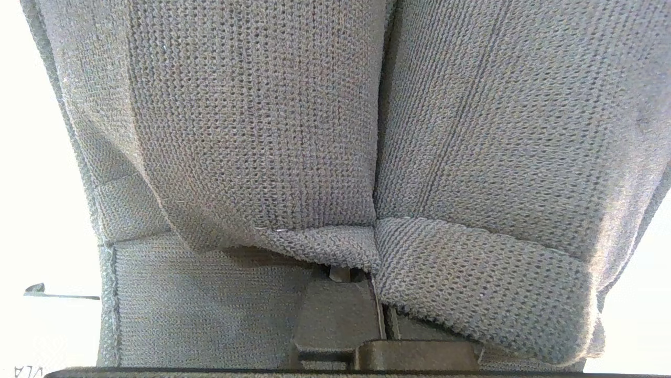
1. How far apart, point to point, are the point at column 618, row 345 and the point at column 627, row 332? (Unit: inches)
About 1.3 inches, straight-line.
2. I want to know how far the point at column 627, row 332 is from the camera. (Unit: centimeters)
The camera is 63.3 centimeters from the point at column 627, row 332.
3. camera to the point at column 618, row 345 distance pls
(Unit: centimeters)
The point at column 618, row 345 sits about 62.4 centimeters away.
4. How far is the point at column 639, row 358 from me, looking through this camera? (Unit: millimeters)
The camera is 617 millimeters from the point at column 639, row 358.
